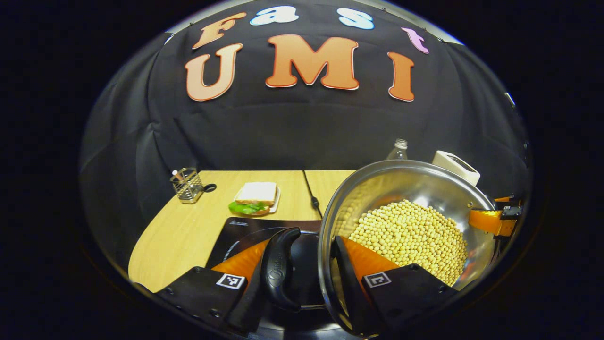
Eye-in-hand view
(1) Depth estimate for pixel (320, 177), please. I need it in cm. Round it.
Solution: 58 centimetres
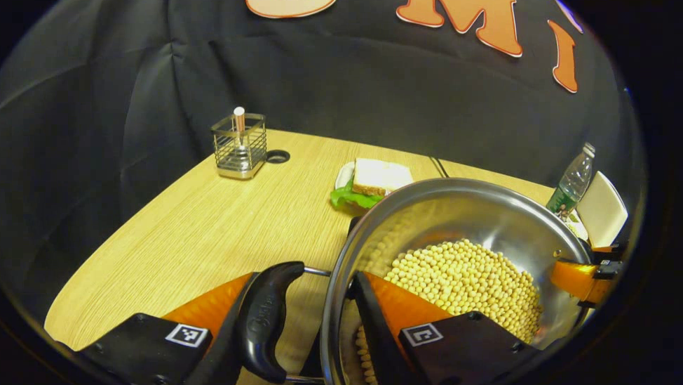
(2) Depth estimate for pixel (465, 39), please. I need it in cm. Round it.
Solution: 37 centimetres
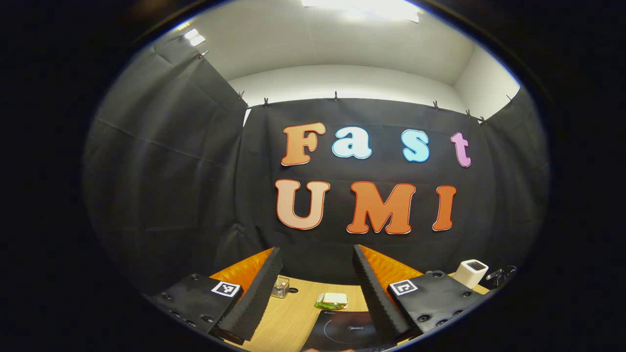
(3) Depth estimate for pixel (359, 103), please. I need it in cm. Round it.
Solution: 84 centimetres
